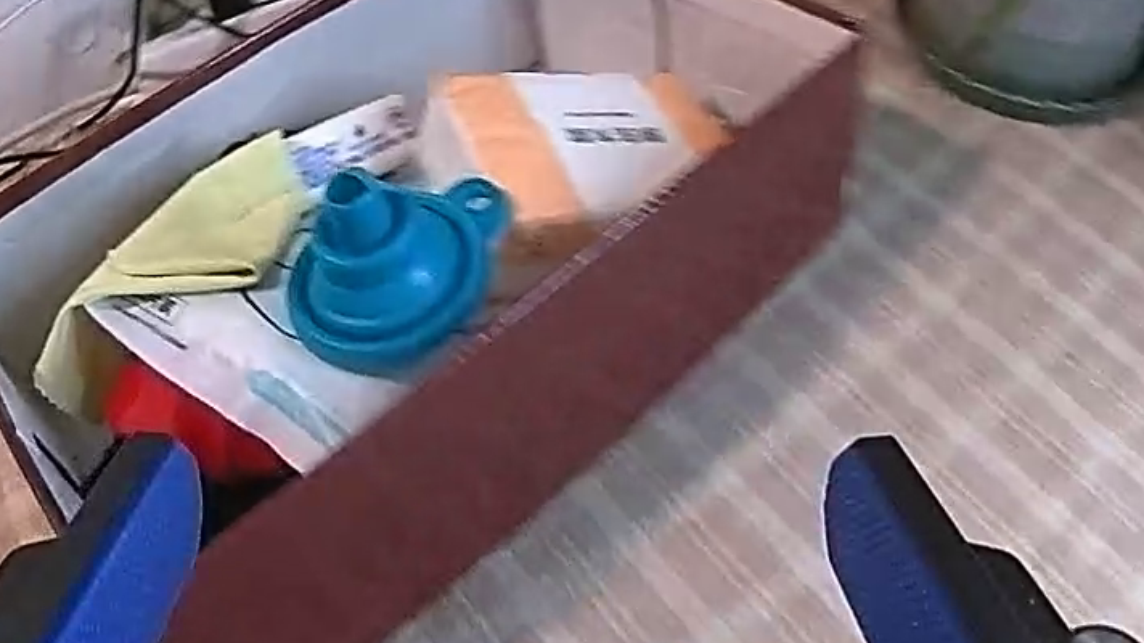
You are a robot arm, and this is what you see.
To push the box @ (339,556) out of the shot without it ever being centred, should the camera turn right or left?
Right
After turning this image 90 degrees to the left, is the box @ (339,556) in the bottom or top half?
Bottom
Is there more horizontal room between the blue collapsible silicone funnel and the right edge of the photo than between it and the left edge?
Yes
